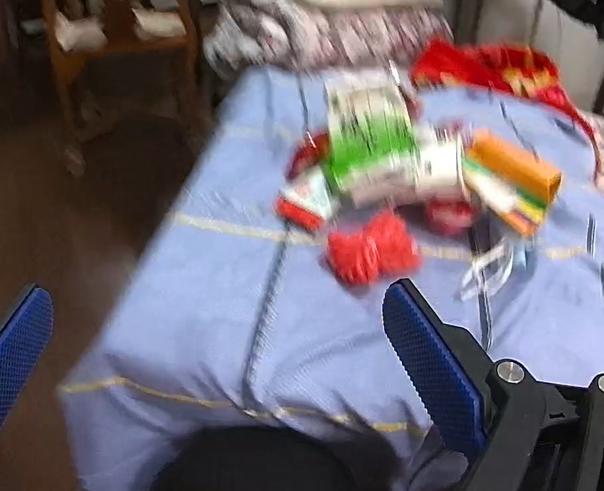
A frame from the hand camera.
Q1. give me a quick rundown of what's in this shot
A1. A blurry view past a gripper shows a pile of colourful packets and small items on a light blue cloth, with folded fabrics behind and wooden furniture at the upper left.

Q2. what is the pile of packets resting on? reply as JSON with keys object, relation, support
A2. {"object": "pile of packets", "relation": "on", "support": "light blue cloth"}

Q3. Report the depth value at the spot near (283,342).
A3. 254 millimeters

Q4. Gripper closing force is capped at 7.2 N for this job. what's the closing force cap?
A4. 7.2 N

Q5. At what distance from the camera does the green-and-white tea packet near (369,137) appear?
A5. 345 millimeters

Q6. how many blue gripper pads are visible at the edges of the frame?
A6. Two blue gripper pads are visible.

